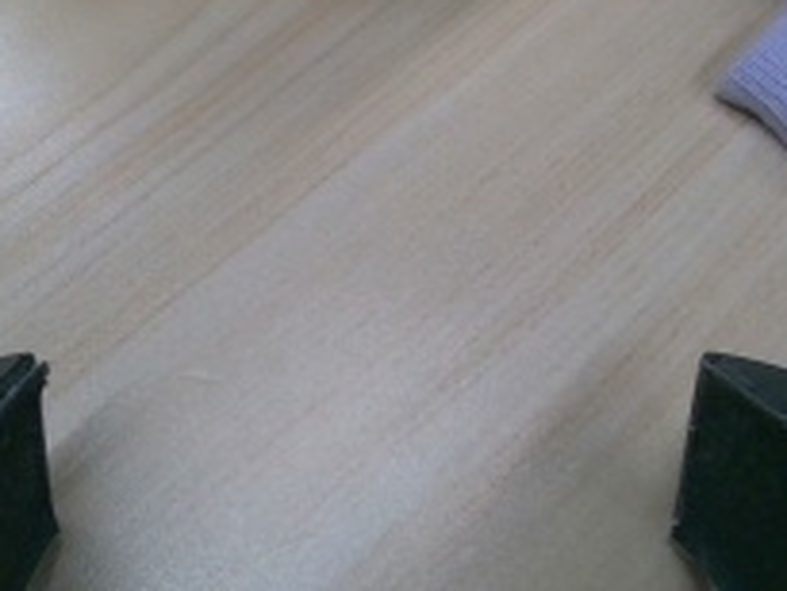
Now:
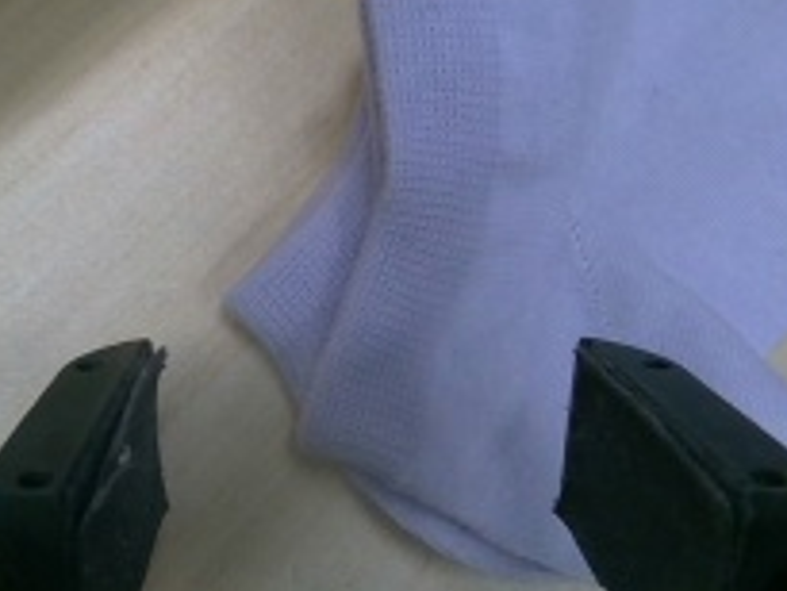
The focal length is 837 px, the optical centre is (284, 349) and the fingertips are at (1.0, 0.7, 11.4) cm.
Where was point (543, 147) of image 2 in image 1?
out of view
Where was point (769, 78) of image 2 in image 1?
out of view
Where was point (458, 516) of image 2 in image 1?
out of view
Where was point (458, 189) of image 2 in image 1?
out of view
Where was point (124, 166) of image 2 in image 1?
[604, 15]
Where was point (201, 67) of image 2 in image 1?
out of view
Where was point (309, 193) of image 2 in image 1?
[770, 21]
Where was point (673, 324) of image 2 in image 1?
out of view
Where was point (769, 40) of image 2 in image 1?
out of view
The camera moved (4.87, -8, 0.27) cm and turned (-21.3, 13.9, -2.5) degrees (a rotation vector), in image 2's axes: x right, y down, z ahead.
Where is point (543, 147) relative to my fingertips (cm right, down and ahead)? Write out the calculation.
Match in image 1: out of view, so can't triangulate
Depth ≈ 12.1 cm
Right of the camera = (x − centre x) × depth / focal length = (543 − 284) × 12.1 / 837 = 3.7 cm
Down from the camera = (y − centre y) × depth / focal length = (147 − 349) × 12.1 / 837 = -2.9 cm
Offset = (right, down, depth) − fingertips = (3.7, -2.9, 12.1) − (1.0, 0.7, 11.4) = (2.7, -3.6, 0.7) cm
Would the fingertips close on that exact spot? no
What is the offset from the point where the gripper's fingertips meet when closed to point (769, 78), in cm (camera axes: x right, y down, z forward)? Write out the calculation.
Match in image 1: out of view, so can't triangulate
Depth ≈ 15.7 cm
Right of the camera ≈ 9.2 cm
Down from the camera ≈ -5.2 cm
Offset = (right, down, depth) − fingertips = (9.2, -5.2, 15.7) − (1.0, 0.7, 11.4) = (8.2, -5.9, 4.3) cm
Would the fingertips close on that exact spot? no
